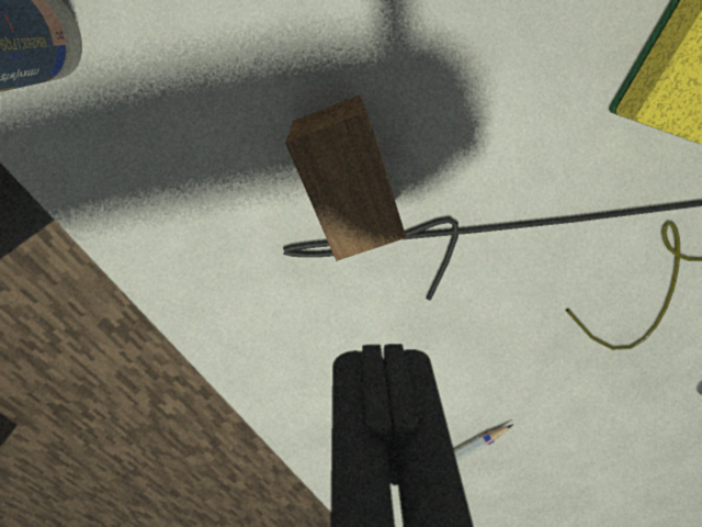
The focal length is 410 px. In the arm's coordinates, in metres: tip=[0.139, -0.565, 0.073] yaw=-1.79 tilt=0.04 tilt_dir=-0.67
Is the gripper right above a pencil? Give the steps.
Pencil: at (479, 443)
Where the gripper would land: (357, 216)
Error right in the image ≈ 0.113 m
Error up in the image ≈ -0.246 m
Image right, in the arm's axes = (cos(yaw), sin(yaw)) = (cos(-1.79), sin(-1.79)) = (-0.217, -0.976)
Image up, in the arm's axes = (-sin(yaw), cos(yaw)) = (0.976, -0.217)
Move = error right × image right + error up × image up = 0.113 × (-0.217, -0.976) + (-0.246) × (0.976, -0.217) = (-0.265, -0.057) m
Goal = tip + move = (0.139, -0.565) + (-0.265, -0.057) = (-0.126, -0.622) m
Distance to move = √((-0.265)² + (-0.057)²) = 0.271 m
Lined up (within 0.02 m)? 0.271 ≥ 0.02, so no
